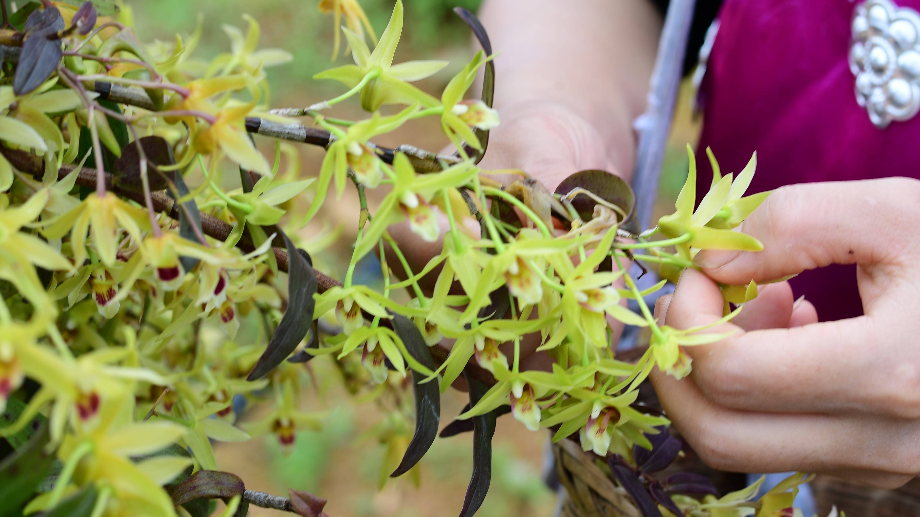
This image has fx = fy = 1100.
How far away does the dark purple leaf at 421,394 sit from the point where this was shot? Use a full sentence. Answer: Along the camera's viewing axis, the dark purple leaf at 421,394 is 10.4 inches out.
